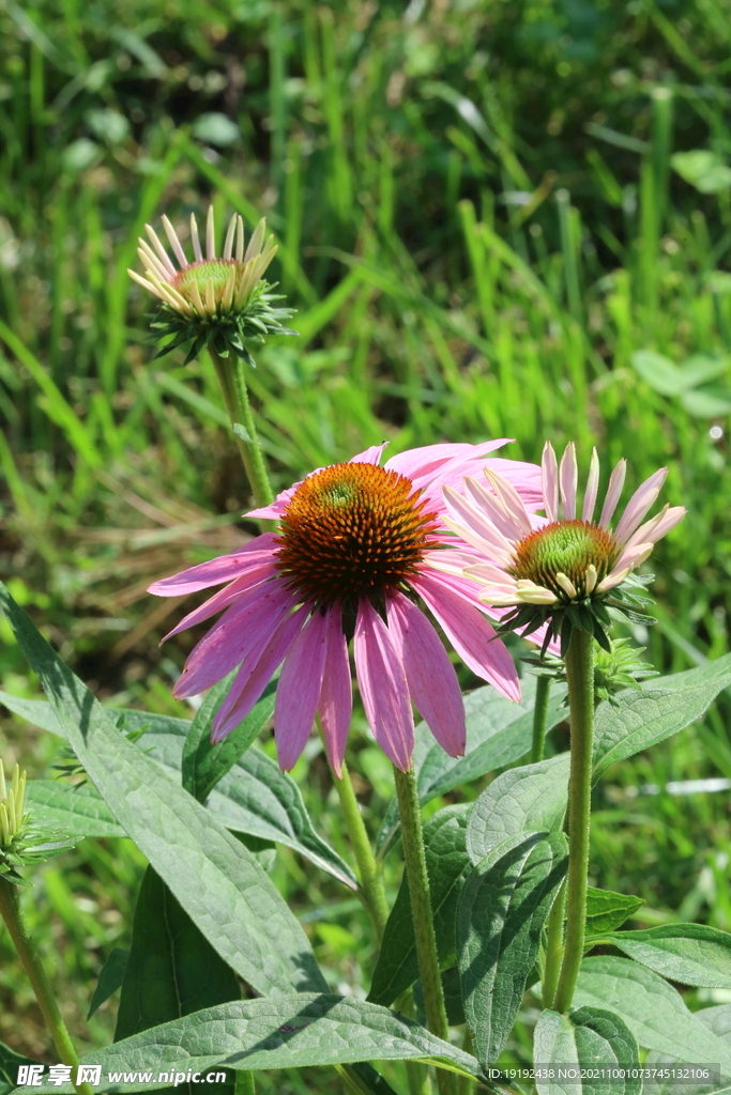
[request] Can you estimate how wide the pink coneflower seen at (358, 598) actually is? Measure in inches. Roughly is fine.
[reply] 4 in
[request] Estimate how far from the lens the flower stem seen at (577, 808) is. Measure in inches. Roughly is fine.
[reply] Somewhere near 15 in.
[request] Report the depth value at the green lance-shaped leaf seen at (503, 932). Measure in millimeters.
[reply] 398 mm, roughly.
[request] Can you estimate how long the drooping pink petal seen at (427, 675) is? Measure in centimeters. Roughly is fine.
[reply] I'd put the drooping pink petal seen at (427, 675) at 4 cm.
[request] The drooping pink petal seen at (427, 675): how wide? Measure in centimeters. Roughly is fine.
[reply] 1 cm, roughly.
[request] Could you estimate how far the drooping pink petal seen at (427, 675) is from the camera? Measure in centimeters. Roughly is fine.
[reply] It's 41 cm away.
